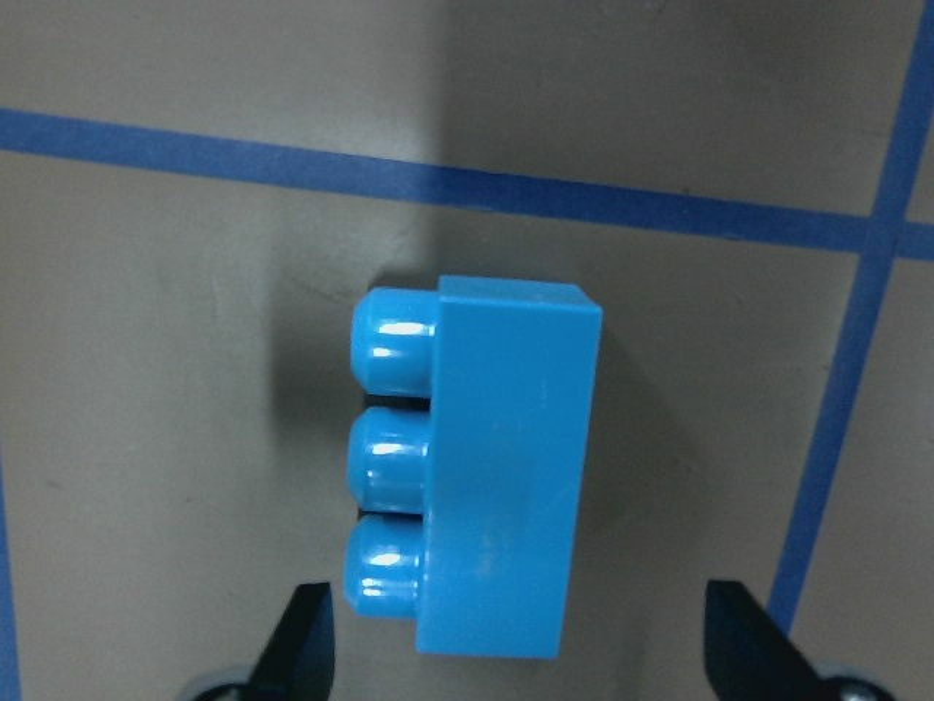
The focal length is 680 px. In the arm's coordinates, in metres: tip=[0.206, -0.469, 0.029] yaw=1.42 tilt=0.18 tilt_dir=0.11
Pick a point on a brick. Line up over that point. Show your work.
Brick: pixel (488, 489)
Spot straight below the gripper: (521, 587)
Error right in the picture ≈ -0.008 m
Error up in the picture ≈ 0.026 m
Picture right, in the arm's axes = (cos(yaw), sin(yaw)) = (cos(1.42), sin(1.42)) = (0.150, 0.989)
Picture up, in the arm's axes = (-sin(yaw), cos(yaw)) = (-0.989, 0.150)
Move = error right * picture right + error up * picture up = -0.008 * (0.150, 0.989) + 0.026 * (-0.989, 0.150) = (-0.027, -0.004) m
Target = tip + move = (0.206, -0.469) + (-0.027, -0.004) = (0.179, -0.473) m
Length of the move = sqrt((-0.027)^2 + (-0.004)^2) = 0.027 m
Already lined up (within 0.02 m)? 0.027 >= 0.02, so no
